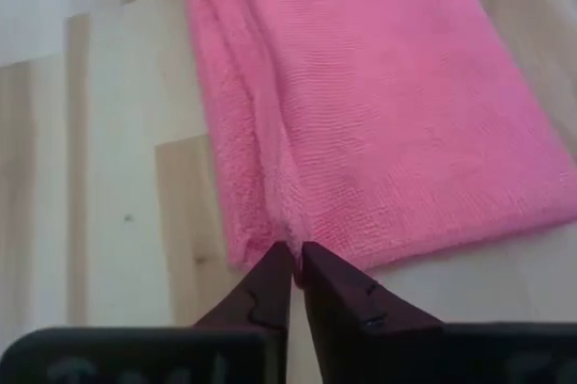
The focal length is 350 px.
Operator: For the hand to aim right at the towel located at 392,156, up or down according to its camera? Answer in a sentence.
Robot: It's up.
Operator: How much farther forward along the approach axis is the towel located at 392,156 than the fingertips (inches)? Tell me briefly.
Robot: 1.9 inches or so.
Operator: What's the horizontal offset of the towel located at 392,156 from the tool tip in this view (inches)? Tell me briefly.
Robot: 1.8 inches to the right, more or less.
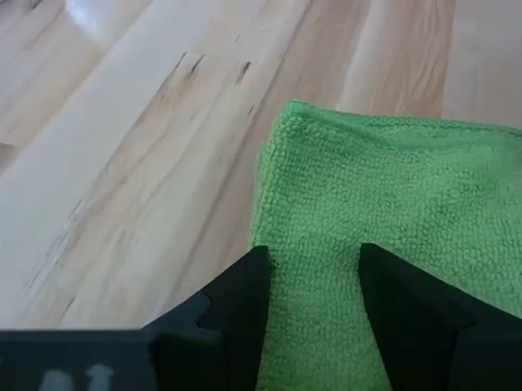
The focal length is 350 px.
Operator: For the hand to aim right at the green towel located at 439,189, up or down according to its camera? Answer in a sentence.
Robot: It's up.
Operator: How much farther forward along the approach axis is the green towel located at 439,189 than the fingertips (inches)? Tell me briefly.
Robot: 0.8 inches or so.
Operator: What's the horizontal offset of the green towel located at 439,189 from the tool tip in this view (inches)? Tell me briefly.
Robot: 1.8 inches to the right, more or less.
